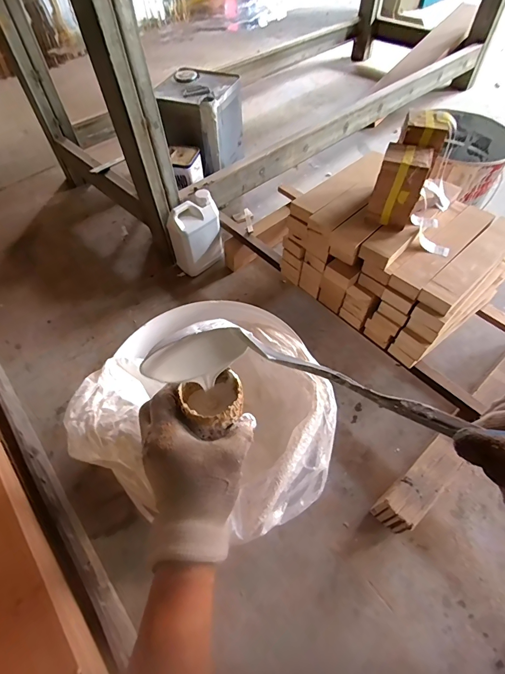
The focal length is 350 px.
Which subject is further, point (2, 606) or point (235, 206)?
point (235, 206)

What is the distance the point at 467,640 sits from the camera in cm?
60.1

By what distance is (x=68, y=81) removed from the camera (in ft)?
6.47

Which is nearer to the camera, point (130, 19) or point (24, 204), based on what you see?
point (130, 19)

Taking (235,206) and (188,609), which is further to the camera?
(235,206)

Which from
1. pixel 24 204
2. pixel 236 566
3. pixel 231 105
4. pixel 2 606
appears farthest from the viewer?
pixel 24 204

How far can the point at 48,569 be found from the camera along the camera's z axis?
1.626ft

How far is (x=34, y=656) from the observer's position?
419mm

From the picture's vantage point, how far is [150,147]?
2.754ft

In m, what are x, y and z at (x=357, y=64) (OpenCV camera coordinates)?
(0.607, -1.567, 2.016)

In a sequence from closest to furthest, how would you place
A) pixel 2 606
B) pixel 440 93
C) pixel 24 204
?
pixel 2 606
pixel 24 204
pixel 440 93

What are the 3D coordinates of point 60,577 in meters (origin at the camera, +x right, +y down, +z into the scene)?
(-0.287, 0.359, 0.524)

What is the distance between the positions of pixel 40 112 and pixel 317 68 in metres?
1.51

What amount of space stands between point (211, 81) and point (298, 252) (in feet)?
2.27

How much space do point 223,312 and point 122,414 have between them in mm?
215

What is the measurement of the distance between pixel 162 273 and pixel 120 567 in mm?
767

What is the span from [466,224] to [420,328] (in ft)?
0.86

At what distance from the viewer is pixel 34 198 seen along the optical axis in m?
1.34

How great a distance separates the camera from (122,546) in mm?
694

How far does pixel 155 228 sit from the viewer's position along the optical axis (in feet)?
3.47

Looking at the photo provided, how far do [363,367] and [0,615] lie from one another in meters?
0.81

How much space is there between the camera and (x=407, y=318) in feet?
2.26

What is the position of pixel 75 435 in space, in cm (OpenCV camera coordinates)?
(-19.1, 10.7, 37.8)
